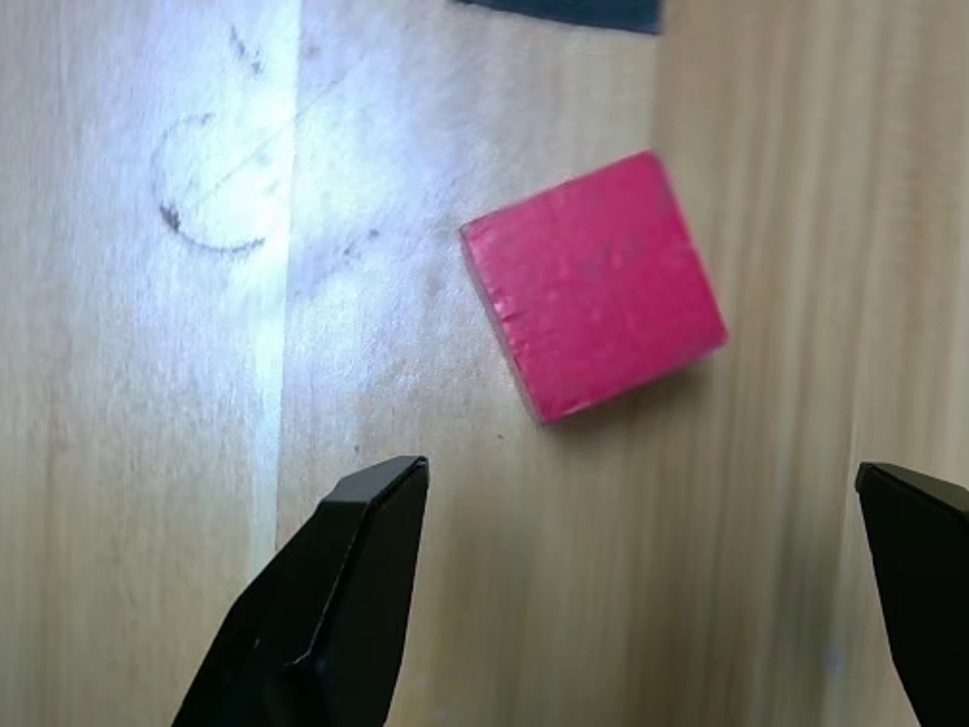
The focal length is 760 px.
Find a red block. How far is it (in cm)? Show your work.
Position in the image: (593, 275)
Endpoints: (555, 187), (636, 385)
Apparent span = sqrt((636 - 555)^2 + (385 - 187)^2) = 214 px
Physical span: about 3.9 cm
Depth = focal length * physical span / apparent span = 760 * 3.9 / 214 = 13.9 cm
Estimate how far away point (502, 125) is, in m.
0.17
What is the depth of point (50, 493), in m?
0.17
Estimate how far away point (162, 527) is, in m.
0.17
